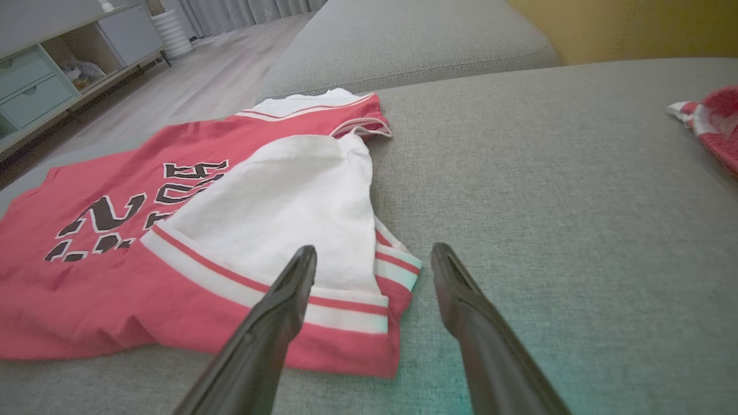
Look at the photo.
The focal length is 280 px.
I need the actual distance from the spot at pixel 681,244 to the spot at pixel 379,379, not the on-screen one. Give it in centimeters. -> 15.5 cm
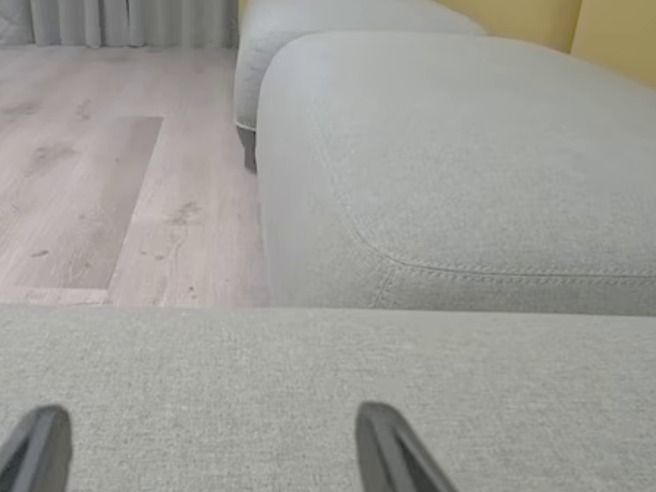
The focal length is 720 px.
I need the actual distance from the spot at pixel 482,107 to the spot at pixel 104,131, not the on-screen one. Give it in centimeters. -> 146.1 cm
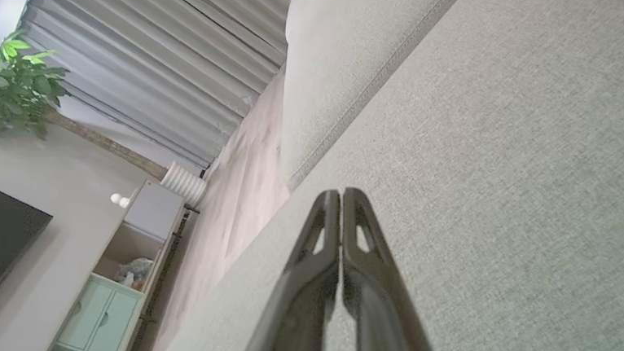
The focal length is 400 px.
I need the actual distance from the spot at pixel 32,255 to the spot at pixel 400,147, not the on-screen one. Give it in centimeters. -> 294.9 cm
